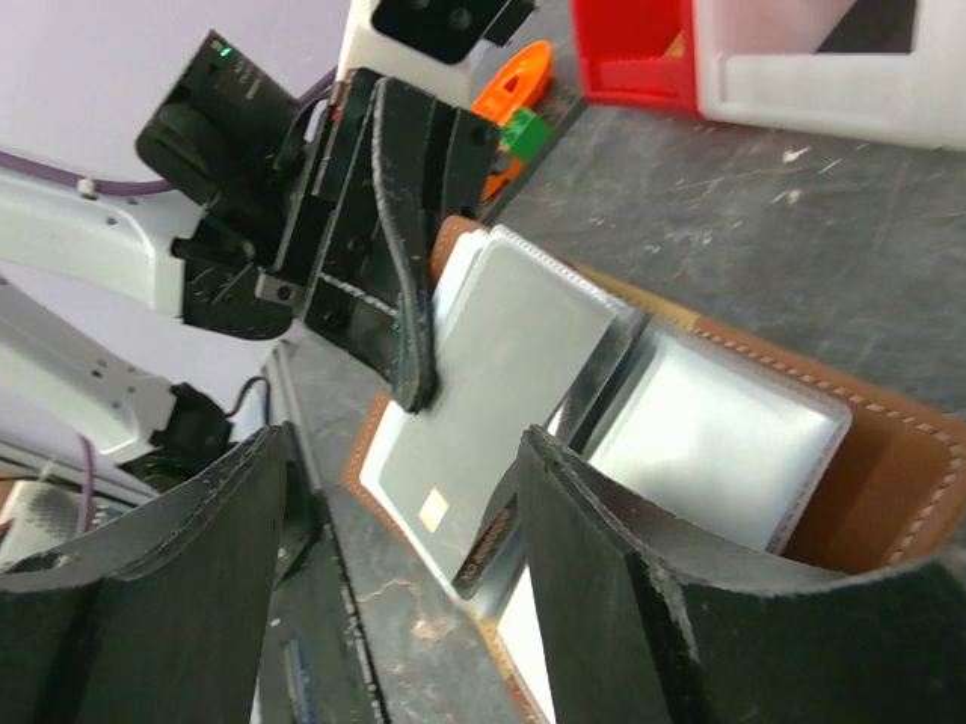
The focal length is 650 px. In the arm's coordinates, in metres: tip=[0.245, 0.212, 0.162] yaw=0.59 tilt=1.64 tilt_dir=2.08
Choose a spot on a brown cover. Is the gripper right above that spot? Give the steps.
Brown cover: pixel (915, 460)
Spot straight below the gripper: (761, 623)
Offset right in the picture ≈ 0.078 m
Offset up in the picture ≈ -0.029 m (as if seen from straight overhead; perspective puts the point's pixel above the landing spot)
Picture right, in the arm's axes = (cos(yaw), sin(yaw)) = (cos(0.59), sin(0.59)) = (0.831, 0.556)
Picture up, in the arm's axes = (-sin(yaw), cos(yaw)) = (-0.556, 0.831)
Move = offset right * picture right + offset up * picture up = 0.078 * (0.831, 0.556) + (-0.029) * (-0.556, 0.831) = (0.081, 0.019) m
Goal = tip + move = (0.245, 0.212) + (0.081, 0.019) = (0.326, 0.231) m
Distance to move = sqrt(0.081^2 + 0.019^2) = 0.083 m
Lined up (within 0.02 m)? 0.083 >= 0.02, so no
